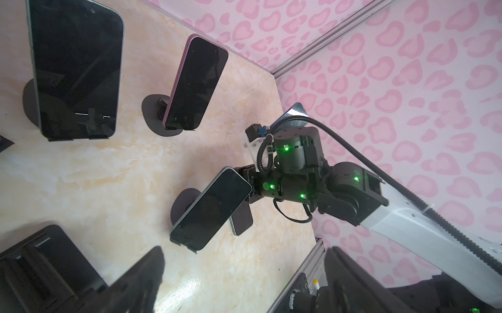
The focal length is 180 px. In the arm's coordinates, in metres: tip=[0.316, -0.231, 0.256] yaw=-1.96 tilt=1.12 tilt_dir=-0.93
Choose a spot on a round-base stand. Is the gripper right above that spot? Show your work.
Round-base stand: at (183, 202)
Going straight down, the gripper lands at: (112, 246)
Error right in the image: about 0.097 m
Error up in the image: about 0.070 m
Image right, in the arm's axes = (cos(yaw), sin(yaw)) = (cos(-1.96), sin(-1.96)) = (-0.379, -0.925)
Image up, in the arm's axes = (-sin(yaw), cos(yaw)) = (0.925, -0.379)
Move = error right * image right + error up * image up = 0.097 * (-0.379, -0.925) + 0.070 * (0.925, -0.379) = (0.028, -0.116) m
New position = tip + move = (0.316, -0.231) + (0.028, -0.116) = (0.344, -0.347) m
Distance to move = sqrt(0.028^2 + (-0.116)^2) = 0.119 m
Lined up (within 0.02 m)? 0.119 >= 0.02, so no
